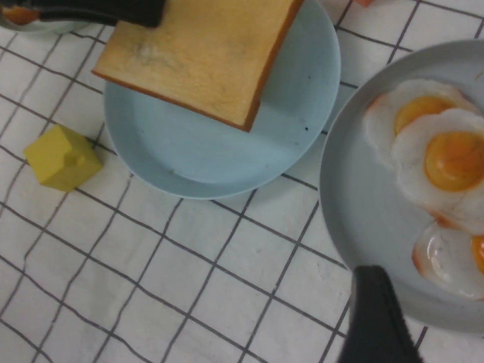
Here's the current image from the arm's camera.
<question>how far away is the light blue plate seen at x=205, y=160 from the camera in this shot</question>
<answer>35 cm</answer>
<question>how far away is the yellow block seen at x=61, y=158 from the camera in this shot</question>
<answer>35 cm</answer>
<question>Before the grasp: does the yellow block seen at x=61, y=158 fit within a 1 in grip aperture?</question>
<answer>No</answer>
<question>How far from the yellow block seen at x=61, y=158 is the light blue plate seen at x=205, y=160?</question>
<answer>11 cm</answer>
